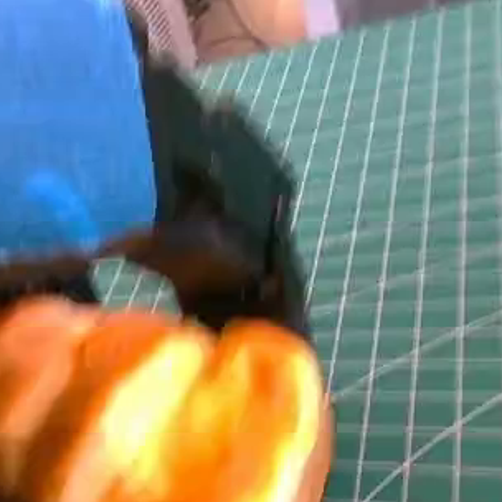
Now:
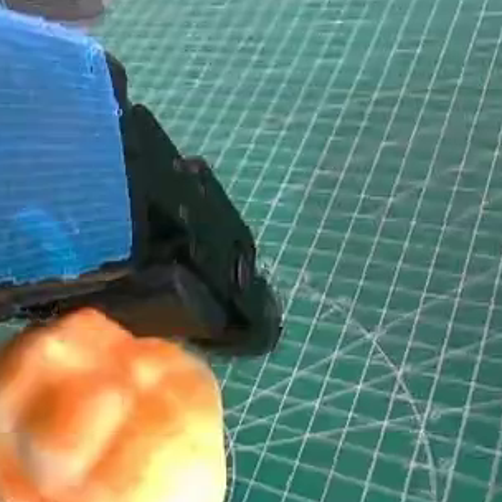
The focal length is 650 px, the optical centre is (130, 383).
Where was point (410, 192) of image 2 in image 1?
[384, 486]
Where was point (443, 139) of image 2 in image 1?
[418, 379]
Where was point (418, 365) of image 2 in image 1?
out of view
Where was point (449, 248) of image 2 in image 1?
out of view
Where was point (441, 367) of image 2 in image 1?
out of view
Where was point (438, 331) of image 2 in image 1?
out of view
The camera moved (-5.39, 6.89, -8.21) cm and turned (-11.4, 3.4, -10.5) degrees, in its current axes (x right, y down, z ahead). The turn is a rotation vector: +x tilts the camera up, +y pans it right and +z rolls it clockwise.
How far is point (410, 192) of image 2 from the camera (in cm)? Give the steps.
Same point in image 1: (384, 486)
Lens distortion: small
Without the rotation = (384, 486) rotated by (11.4, -3.4, 10.5) degrees = (326, 395)
Disparity in y = 395 - 192 = 203 px
Pixels from centre = 395 - 383 = 12 px
Depth = (focal length × move down - pixels from centre × move ahead) / disparity = (650 × 6.89 - 12 × (-8.21)) / 203 = (4478.5 - (-98.52)) / 203 = 4577.02 / 203 = 22.5 cm
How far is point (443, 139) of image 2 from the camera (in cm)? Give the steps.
Same point in image 1: (418, 379)
Lens distortion: small
Without the rotation = (418, 379) rotated by (11.4, -3.4, 10.5) degrees = (384, 299)
Disparity in y = 299 - 139 = 160 px
Pixels from centre = 299 - 383 = -84 px
Depth = (focal length × move down - pixels from centre × move ahead) / disparity = (650 × 6.89 - (-84) × (-8.21)) / 160 = (4478.5 - 689.64) / 160 = 3788.86 / 160 = 23.7 cm
